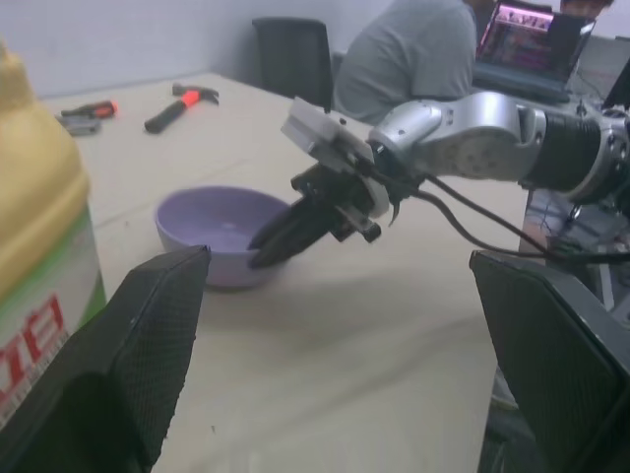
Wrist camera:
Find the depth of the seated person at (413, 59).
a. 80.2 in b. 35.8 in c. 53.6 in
b.
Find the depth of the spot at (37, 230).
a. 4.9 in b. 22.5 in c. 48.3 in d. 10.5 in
a.
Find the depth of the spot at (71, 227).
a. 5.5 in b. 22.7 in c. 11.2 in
a.
